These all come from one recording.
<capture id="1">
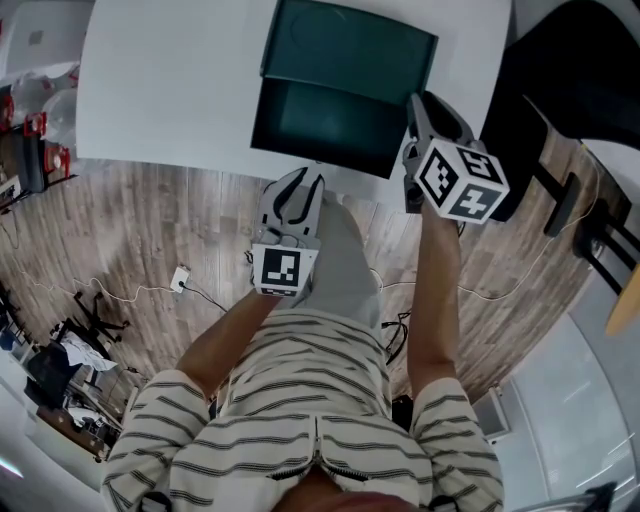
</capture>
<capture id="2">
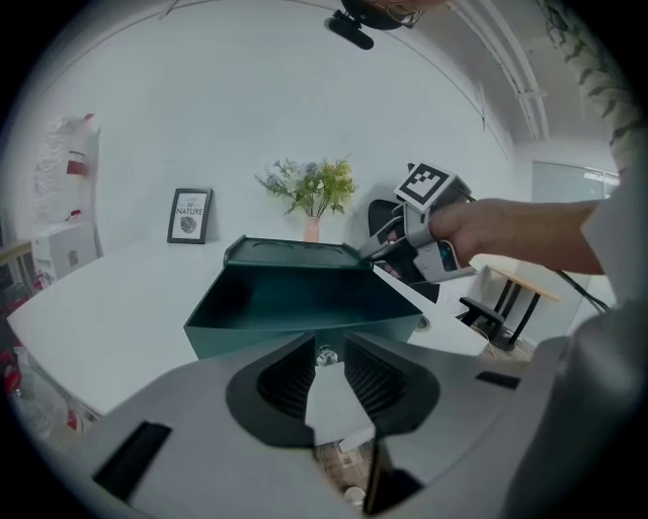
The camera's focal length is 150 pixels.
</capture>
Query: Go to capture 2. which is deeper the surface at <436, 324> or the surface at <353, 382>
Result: surface at <436, 324>
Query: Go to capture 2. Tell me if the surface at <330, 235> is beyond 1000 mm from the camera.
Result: no
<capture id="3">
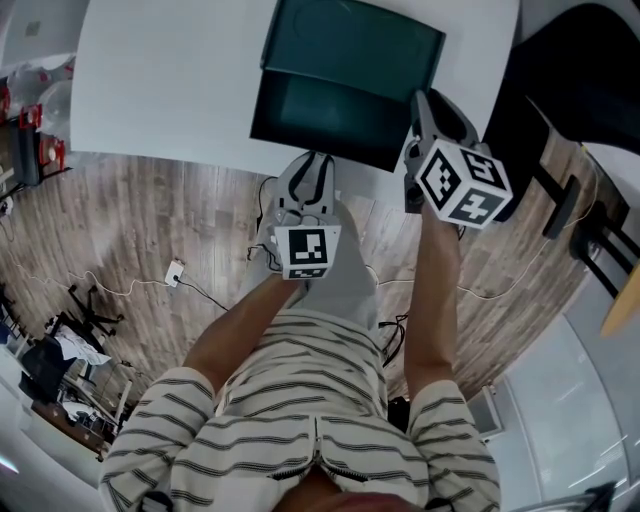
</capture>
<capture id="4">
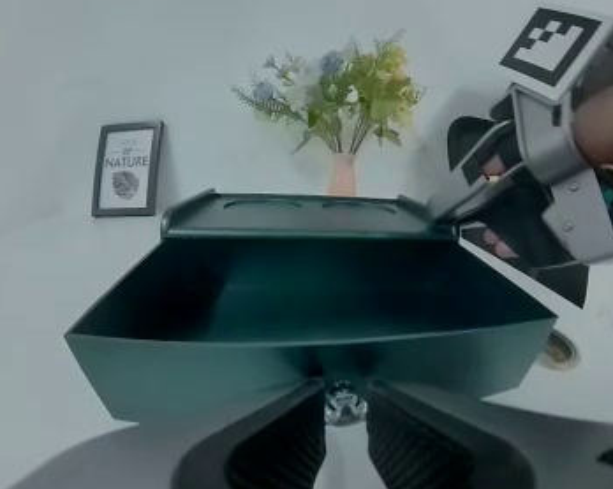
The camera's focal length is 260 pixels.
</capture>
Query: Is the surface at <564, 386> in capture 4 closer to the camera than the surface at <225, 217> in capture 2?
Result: yes
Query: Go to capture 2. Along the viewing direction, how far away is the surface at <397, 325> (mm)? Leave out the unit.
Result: 151
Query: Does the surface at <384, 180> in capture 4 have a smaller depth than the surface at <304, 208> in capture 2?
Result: no
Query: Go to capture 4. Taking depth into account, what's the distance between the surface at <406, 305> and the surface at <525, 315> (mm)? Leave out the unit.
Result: 95
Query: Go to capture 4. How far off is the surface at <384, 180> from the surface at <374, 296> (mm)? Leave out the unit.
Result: 439
